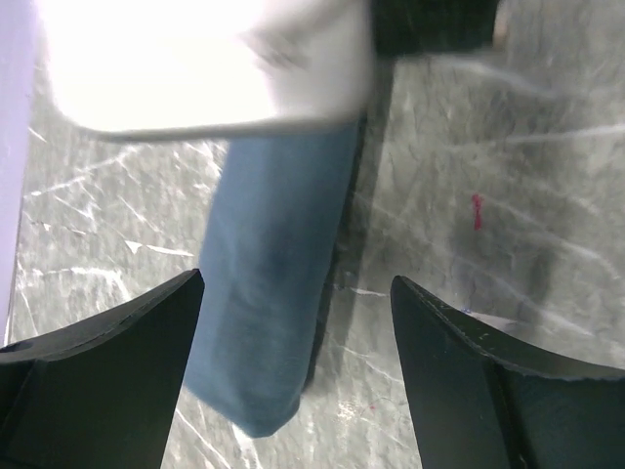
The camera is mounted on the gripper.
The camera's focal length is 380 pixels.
[request] What's the as-the-crow-flies distance from the spot at (415,368) to the spot at (136,215) in inches? Roughly is fine. Tell me briefly.
[reply] Best guess: 12 inches.
[request] Seen from the camera, which is farther off, the spot at (552,322) or the spot at (136,215)? Tell me briefly.
[reply] That's the spot at (136,215).
[request] Give the depth of the spot at (386,171) relative to the camera. (in inches) Roughly is fine. Tell me briefly.
[reply] It's about 8 inches away.
[request] Is it the spot at (415,368) or the spot at (454,180) that's farther from the camera? Tell me briefly.
[reply] The spot at (454,180) is further.
[request] Tell me which of the spot at (342,227) and the spot at (173,447) is more distant from the lens. Tell me briefly.
[reply] The spot at (173,447) sits farther back.
